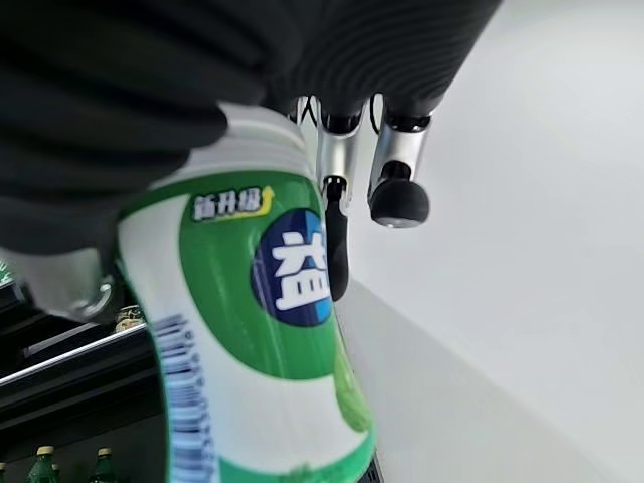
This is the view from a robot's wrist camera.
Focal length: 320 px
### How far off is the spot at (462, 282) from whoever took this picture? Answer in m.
Around 0.631 metres

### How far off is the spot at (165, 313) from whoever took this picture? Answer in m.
Around 0.074 metres

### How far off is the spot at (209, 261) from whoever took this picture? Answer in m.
Around 0.073 metres

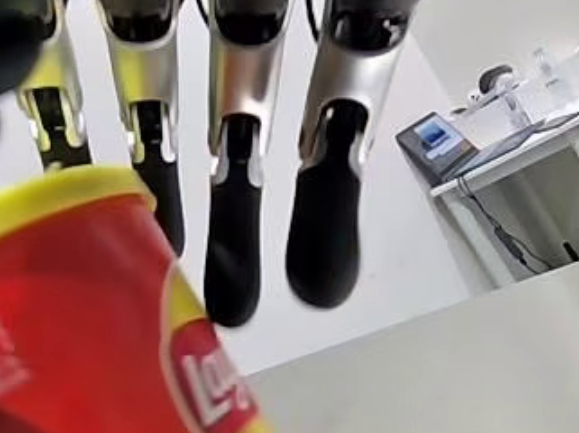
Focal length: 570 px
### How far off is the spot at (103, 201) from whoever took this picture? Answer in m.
Around 0.097 metres

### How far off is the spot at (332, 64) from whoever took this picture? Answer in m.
Around 0.125 metres

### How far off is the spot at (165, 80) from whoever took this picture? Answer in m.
Around 0.142 metres

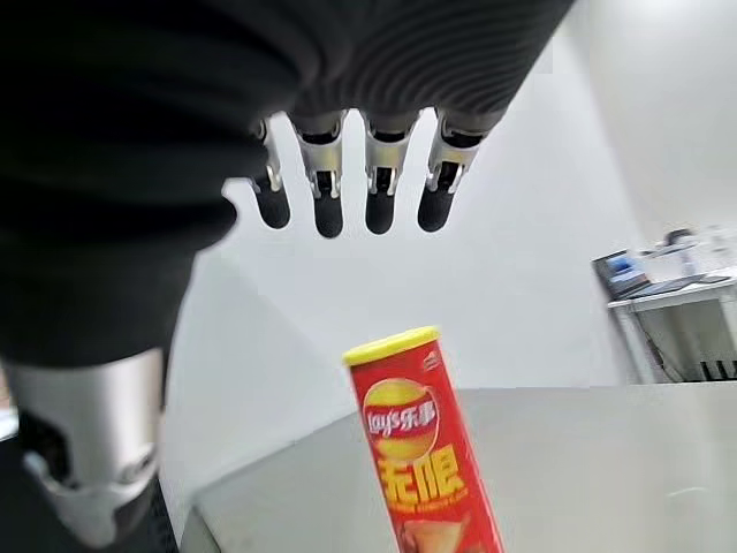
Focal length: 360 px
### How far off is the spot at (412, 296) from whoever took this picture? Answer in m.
Around 0.990 metres

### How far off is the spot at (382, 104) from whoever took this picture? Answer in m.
Around 0.082 metres

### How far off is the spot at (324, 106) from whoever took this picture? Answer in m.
Around 0.084 metres

